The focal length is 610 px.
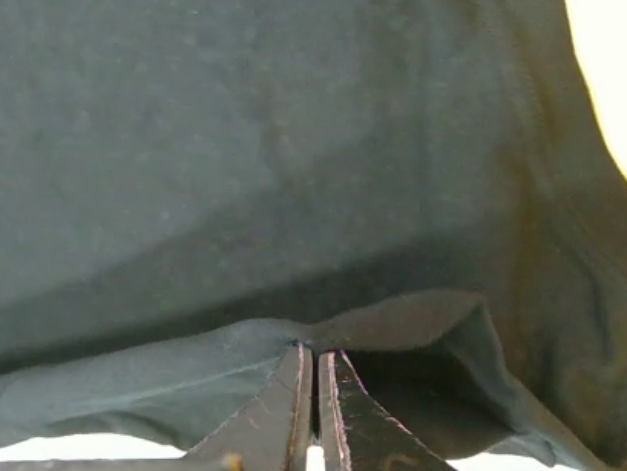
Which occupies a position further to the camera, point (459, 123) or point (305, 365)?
point (459, 123)

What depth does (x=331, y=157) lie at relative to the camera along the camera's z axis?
9.78 inches

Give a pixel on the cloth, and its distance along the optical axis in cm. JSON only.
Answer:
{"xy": [203, 138], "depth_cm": 26.8}

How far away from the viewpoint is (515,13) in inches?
8.25

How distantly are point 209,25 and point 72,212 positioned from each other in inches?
4.78

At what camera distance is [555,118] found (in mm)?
214

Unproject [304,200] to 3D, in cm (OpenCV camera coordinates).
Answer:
(-0.4, -1.5, 25.8)

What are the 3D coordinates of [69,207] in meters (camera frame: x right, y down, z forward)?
(-0.123, -0.014, 0.307)

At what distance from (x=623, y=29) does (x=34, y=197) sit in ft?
0.901

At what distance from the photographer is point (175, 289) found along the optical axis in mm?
297

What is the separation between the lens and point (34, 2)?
281 mm

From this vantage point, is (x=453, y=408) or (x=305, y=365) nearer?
(x=305, y=365)

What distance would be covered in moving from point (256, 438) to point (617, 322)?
0.605ft

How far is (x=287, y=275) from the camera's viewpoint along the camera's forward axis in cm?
27.2

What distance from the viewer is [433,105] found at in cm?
22.8

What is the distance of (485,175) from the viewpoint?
22.8cm

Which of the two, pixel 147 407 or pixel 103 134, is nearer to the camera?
pixel 103 134

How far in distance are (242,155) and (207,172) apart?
2.0 cm
